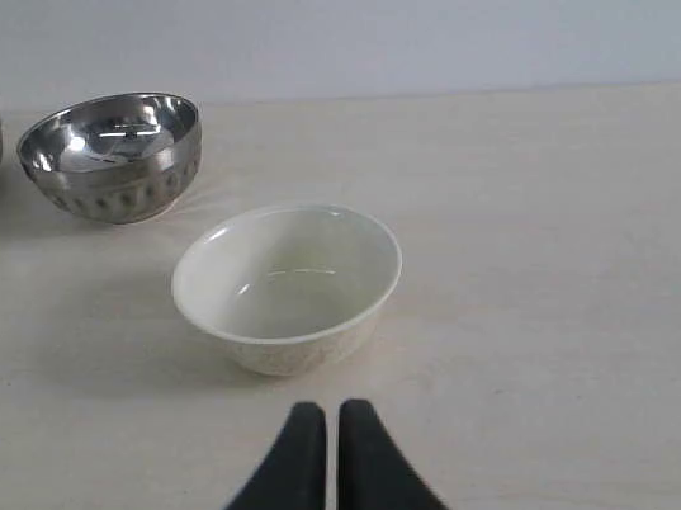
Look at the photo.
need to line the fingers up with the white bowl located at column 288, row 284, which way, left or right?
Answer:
Left.
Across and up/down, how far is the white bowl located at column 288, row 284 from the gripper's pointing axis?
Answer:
Left by 0.026 meters, down by 0.076 meters.
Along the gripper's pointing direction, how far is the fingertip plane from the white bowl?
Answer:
0.283 meters.
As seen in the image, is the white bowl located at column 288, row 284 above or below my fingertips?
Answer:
Above.
